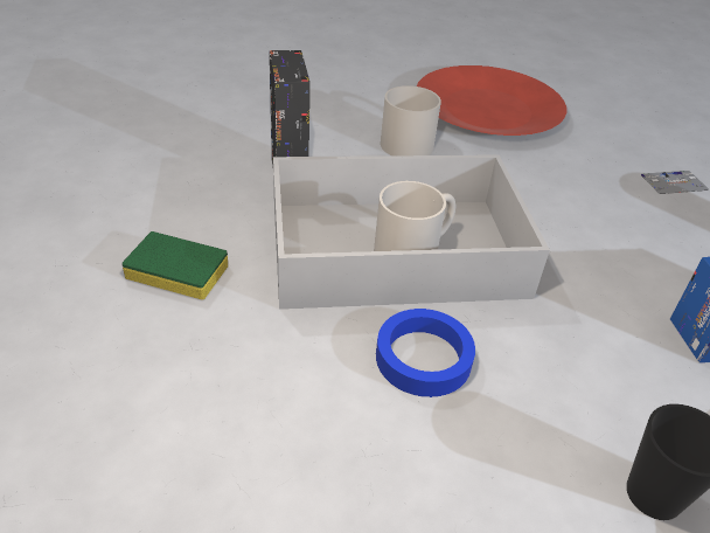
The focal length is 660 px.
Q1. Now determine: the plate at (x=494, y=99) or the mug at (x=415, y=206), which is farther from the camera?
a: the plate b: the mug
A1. a

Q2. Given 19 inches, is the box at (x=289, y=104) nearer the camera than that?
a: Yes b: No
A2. b

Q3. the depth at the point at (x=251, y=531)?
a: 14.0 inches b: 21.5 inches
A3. b

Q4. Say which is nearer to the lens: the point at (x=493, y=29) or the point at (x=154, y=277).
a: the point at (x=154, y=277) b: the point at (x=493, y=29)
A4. a

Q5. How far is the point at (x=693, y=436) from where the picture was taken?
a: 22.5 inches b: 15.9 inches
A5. a

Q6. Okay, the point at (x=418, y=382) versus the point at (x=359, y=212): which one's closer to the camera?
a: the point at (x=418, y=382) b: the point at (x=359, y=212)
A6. a

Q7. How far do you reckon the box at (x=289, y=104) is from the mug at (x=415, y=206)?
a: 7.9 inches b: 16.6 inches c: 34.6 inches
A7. a

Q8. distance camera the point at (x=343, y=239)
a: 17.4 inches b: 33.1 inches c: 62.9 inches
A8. b

